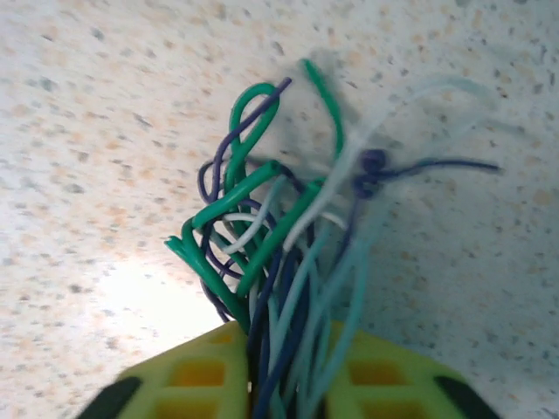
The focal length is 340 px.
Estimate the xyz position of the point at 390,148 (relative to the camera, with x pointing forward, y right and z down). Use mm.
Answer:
(101, 32, -19)

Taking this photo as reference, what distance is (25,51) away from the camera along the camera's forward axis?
12.1cm

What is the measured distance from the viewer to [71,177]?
122 millimetres

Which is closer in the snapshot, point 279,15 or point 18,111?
point 279,15

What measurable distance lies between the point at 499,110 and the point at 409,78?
26 mm

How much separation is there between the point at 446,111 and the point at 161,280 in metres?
0.10

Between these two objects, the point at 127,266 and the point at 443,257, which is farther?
the point at 127,266

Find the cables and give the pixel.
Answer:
[279, 236]

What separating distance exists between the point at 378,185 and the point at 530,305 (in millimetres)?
55

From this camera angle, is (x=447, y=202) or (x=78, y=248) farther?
(x=78, y=248)

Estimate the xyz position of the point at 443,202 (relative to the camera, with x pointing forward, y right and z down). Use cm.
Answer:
(9.9, 4.7, -0.3)

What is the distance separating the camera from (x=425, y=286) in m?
0.10

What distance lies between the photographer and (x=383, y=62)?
3.90 inches

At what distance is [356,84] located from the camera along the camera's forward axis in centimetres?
10.1

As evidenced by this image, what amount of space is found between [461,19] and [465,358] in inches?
3.85

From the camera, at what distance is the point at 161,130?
114 millimetres

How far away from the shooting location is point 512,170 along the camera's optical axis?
95mm

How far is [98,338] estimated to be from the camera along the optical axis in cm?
12.4
